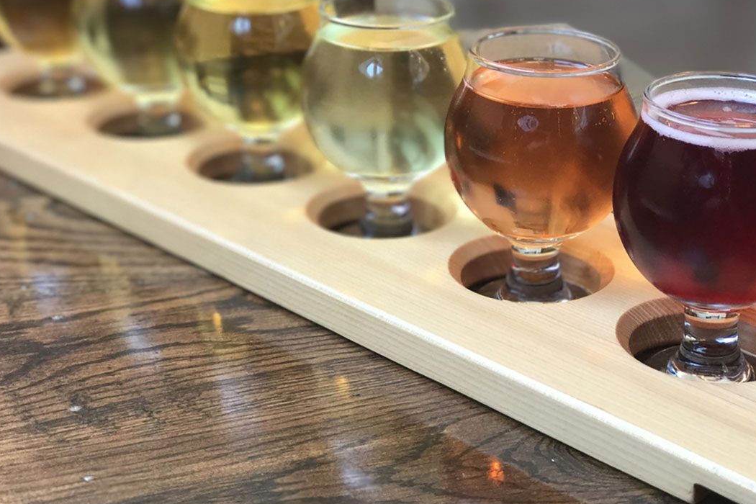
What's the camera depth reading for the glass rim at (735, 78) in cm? 56.6 cm
